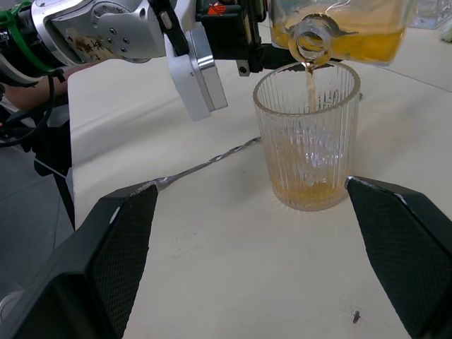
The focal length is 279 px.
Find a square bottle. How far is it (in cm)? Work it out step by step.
Position in the image: (338, 25)
Edge pixels: (271, 33), (405, 33)
Apparent size = 405 - 271 = 134 px
True size ≈ 8.5 cm
Distance from the camera = focal length × true size / apparent size = 279 × 8.5 / 134 = 17.7 cm
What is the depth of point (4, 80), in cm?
26.7
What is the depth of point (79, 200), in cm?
29.5
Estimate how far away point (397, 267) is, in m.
0.074
